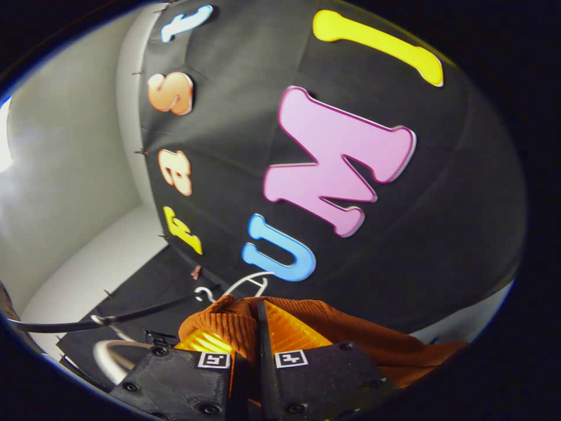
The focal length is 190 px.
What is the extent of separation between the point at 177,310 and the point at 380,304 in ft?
4.105

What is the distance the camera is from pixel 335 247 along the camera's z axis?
1.799 feet

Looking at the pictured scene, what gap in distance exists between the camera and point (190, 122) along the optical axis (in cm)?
50.6

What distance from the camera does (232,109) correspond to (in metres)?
0.421

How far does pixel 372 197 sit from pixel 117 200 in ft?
8.981

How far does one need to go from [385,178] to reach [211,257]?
0.958m

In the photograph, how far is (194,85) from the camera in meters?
0.405

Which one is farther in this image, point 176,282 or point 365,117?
point 176,282

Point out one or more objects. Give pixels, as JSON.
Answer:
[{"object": "white hanger", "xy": [237, 286]}, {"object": "dark rail", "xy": [119, 318]}]

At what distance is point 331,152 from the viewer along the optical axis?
0.378 m

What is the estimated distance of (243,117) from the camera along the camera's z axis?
42.5 cm

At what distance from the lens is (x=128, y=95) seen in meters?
1.025

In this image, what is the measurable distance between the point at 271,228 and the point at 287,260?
0.171 meters

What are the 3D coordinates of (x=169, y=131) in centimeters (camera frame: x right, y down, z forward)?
(-41.7, -36.1, 57.3)

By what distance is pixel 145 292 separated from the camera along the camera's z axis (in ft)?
3.285

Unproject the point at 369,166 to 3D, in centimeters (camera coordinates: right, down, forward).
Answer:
(19.5, -10.5, 36.0)

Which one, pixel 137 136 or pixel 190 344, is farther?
pixel 137 136

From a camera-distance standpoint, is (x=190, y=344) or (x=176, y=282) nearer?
(x=190, y=344)
